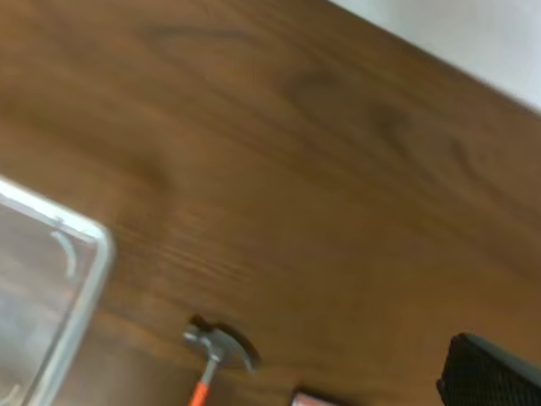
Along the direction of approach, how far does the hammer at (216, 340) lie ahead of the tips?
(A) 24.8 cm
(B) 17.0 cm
A
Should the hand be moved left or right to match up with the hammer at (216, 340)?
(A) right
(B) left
A
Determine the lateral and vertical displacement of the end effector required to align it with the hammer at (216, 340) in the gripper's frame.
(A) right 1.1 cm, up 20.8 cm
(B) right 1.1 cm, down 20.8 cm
B
